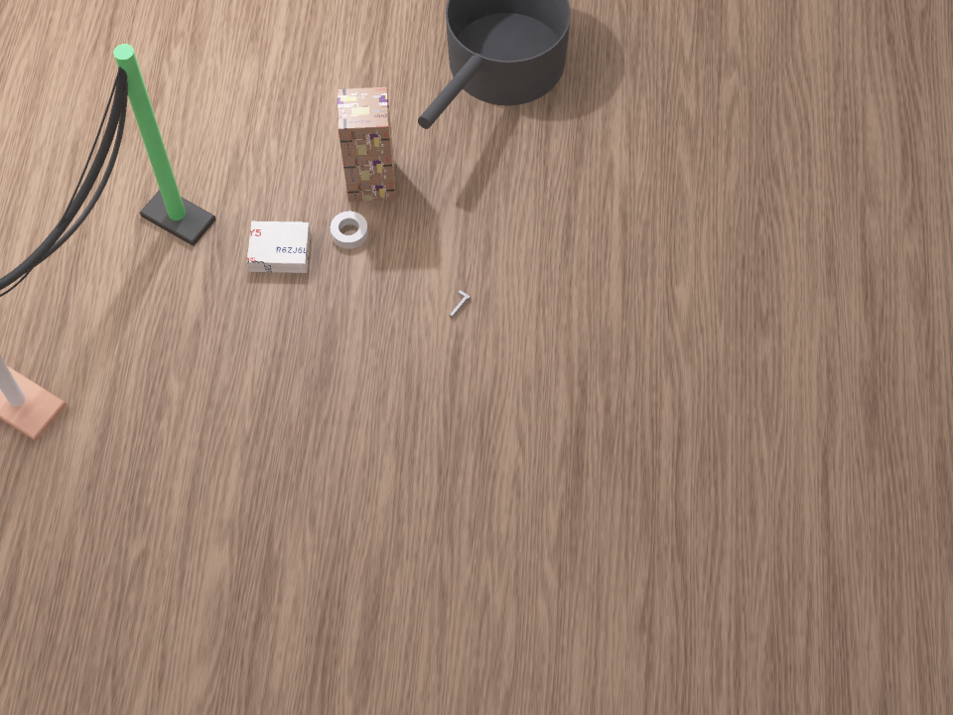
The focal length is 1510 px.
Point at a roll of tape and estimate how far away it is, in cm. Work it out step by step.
Position in the image: (348, 239)
Edge pixels: (331, 230), (367, 230)
Size in pixels = 367 - 331 = 36 px
Real size ≈ 5.7 cm
Distance from the camera = focal length × real size / size in pixels = 1510 × 5.7 / 36 = 239.1 cm
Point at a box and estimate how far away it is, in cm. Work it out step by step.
Position in the image: (279, 246)
Edge pixels: (249, 246), (309, 248)
Size in pixels = √((309 - 249)² + (248 - 246)²) = 60 px
Real size ≈ 9.1 cm
Distance from the camera = focal length × real size / size in pixels = 1510 × 9.1 / 60 = 229.0 cm
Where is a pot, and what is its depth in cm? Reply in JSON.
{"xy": [502, 41], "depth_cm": 252.1}
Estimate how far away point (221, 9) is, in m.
2.560
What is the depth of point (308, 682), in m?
2.023
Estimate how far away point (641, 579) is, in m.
2.088
